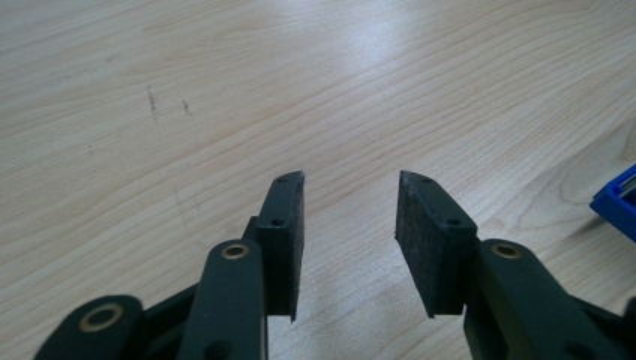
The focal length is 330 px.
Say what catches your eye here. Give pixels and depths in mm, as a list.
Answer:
- stapler [618, 203]: 112 mm

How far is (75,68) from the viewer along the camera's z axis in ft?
0.83

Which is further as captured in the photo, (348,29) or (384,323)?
(348,29)

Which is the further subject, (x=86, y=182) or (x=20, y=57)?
(x=20, y=57)

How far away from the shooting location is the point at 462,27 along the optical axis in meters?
0.23

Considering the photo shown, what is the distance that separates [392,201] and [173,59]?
0.20 meters

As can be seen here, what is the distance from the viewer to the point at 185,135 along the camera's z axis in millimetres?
201

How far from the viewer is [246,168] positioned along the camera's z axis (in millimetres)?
181

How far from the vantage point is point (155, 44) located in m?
0.26

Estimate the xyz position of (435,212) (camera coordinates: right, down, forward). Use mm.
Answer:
(28, 8, 79)

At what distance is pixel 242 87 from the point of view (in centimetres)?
22.1

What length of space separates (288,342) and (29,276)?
13.3cm

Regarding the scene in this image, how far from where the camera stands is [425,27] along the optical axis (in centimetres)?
23.9

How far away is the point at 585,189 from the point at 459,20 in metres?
0.15

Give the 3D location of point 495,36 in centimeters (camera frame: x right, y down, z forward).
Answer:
(12.3, -10.0, 22.5)

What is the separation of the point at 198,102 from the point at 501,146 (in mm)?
186

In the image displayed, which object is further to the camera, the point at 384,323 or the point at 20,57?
the point at 20,57

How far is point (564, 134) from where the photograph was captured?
173mm
